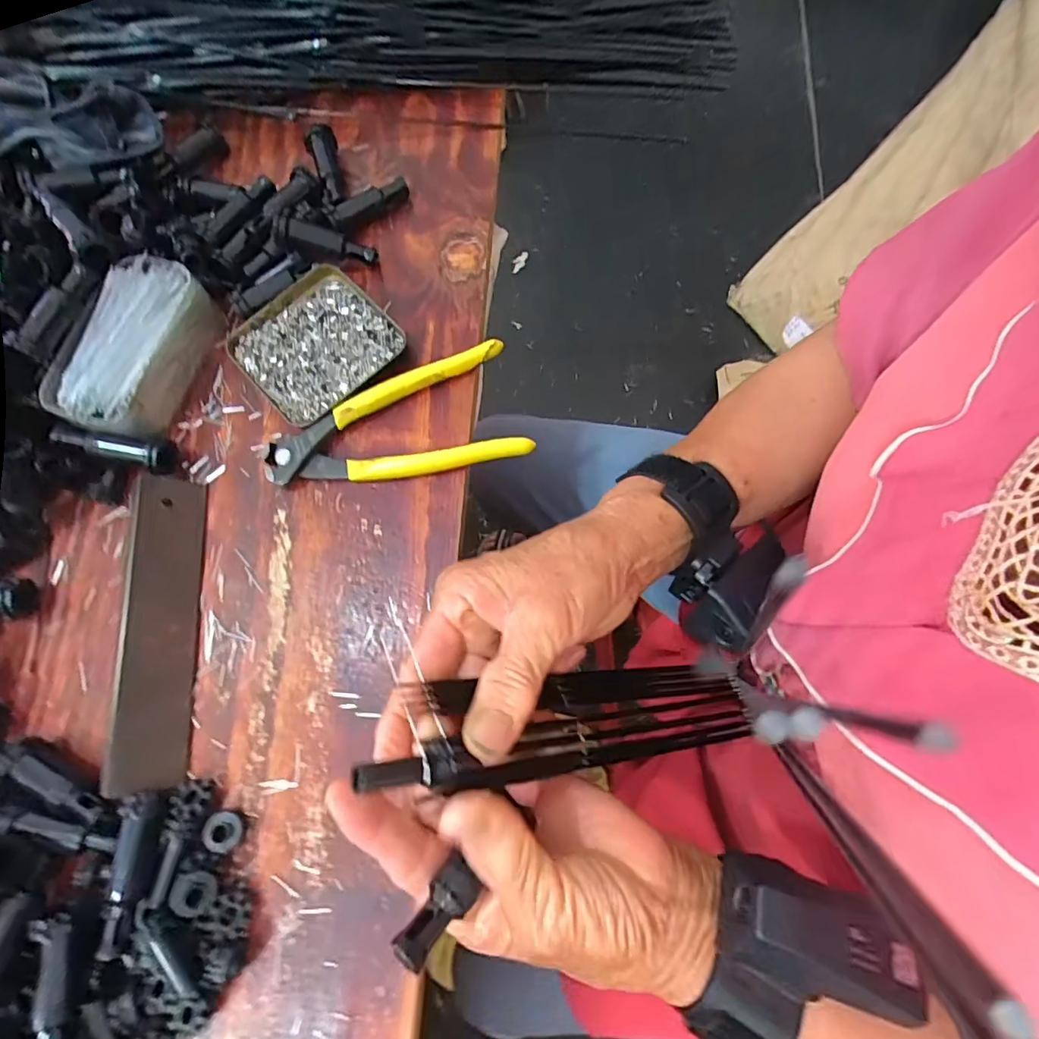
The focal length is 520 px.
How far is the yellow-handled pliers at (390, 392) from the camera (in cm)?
32.7
